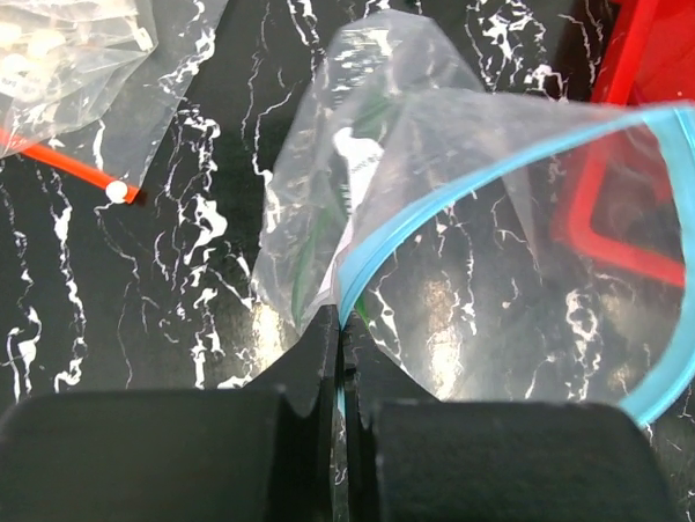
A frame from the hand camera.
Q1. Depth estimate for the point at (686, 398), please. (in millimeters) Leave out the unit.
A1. 366

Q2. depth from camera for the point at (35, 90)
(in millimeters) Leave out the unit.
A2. 356

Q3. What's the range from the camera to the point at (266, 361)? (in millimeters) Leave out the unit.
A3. 372

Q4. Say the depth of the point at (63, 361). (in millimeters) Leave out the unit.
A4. 374

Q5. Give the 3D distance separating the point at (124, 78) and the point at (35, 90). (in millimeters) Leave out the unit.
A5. 67

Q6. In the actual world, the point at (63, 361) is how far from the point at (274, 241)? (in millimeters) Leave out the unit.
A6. 205

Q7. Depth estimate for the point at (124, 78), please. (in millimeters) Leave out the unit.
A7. 375

